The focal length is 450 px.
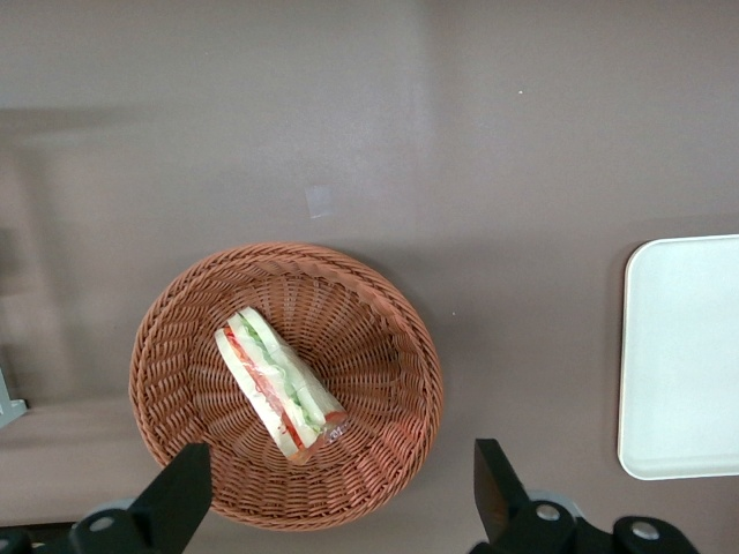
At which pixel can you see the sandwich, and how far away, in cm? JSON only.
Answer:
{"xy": [278, 387], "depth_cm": 38.3}

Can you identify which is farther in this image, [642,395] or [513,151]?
[642,395]

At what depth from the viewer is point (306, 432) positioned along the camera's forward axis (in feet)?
1.23

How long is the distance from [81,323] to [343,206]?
29.8cm

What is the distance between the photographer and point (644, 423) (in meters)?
0.48

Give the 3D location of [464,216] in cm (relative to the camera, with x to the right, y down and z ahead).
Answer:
(9.0, -6.6, 44.0)

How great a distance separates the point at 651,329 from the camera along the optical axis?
457 mm

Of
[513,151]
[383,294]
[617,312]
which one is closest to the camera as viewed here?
[383,294]

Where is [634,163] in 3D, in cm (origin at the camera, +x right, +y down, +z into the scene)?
(25.2, -11.6, 42.9)

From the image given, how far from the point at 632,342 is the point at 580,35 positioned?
302 mm

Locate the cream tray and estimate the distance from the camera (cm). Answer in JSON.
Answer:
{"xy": [680, 358], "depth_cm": 46.2}

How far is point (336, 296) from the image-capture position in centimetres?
44.3

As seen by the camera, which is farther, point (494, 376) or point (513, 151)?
point (494, 376)

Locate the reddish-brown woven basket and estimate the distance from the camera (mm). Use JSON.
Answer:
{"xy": [382, 335], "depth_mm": 447}

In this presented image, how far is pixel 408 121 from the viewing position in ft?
1.38

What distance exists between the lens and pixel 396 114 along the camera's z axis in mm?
421

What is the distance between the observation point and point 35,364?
46.8 cm

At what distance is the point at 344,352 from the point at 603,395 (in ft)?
0.92

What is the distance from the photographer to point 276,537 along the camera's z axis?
19.98 inches

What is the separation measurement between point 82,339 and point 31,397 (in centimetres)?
8.9
